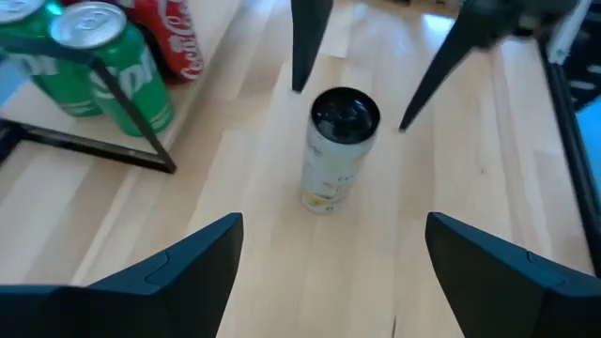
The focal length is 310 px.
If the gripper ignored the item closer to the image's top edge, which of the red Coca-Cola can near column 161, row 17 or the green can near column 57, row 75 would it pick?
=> the green can
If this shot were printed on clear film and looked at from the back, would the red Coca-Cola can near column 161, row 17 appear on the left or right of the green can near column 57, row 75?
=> left
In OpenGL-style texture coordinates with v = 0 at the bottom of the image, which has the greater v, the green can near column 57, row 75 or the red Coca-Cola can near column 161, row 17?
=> the red Coca-Cola can
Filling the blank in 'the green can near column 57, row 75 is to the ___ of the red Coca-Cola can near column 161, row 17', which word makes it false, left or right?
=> right
